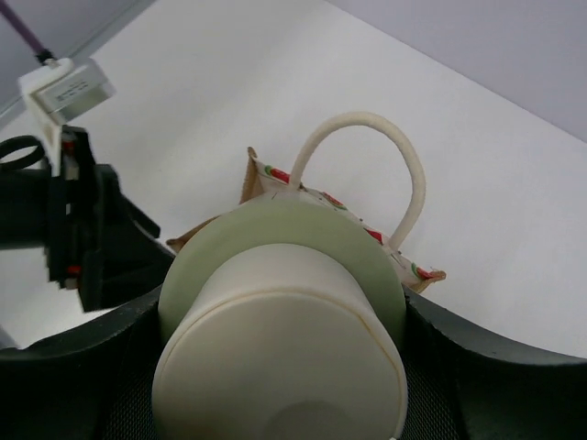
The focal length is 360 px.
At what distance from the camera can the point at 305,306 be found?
0.070 meters

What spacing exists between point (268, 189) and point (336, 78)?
0.273 meters

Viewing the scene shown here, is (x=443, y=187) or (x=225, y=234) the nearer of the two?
(x=225, y=234)

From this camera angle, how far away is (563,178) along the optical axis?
1.640ft

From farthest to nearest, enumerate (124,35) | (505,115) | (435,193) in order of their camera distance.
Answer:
(124,35), (505,115), (435,193)

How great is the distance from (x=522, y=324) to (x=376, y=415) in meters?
0.461

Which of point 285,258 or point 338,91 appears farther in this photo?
point 338,91

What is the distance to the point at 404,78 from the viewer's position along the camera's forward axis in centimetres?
56.2

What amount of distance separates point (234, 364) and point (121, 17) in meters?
0.780

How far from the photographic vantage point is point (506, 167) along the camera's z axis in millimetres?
508

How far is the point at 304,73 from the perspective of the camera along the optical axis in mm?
571

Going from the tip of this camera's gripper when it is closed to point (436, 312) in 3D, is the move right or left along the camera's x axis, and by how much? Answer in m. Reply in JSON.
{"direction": "right", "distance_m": 0.043}

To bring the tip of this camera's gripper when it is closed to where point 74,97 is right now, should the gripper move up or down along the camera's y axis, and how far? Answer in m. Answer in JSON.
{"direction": "up", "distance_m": 0.097}

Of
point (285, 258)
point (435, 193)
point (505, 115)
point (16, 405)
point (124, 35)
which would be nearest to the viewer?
point (16, 405)

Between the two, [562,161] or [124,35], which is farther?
[124,35]

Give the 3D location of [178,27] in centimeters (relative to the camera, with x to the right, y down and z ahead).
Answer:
(-19.8, -33.5, 61.2)

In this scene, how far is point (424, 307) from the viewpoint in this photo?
0.101 meters

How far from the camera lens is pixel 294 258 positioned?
3.53 inches

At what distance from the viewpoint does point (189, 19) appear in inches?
24.30

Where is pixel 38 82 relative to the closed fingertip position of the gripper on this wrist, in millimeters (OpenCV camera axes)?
(-145, -102, 57)

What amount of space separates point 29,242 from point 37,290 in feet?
0.959

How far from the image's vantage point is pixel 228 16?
618mm

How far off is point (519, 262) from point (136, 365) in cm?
50.5

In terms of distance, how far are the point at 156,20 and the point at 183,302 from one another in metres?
0.673

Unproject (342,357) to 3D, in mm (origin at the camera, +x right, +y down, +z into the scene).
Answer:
(10, 26, 70)

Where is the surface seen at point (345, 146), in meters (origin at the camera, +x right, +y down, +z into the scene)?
(0.076, -0.112, 0.526)

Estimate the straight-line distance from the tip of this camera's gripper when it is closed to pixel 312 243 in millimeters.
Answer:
48
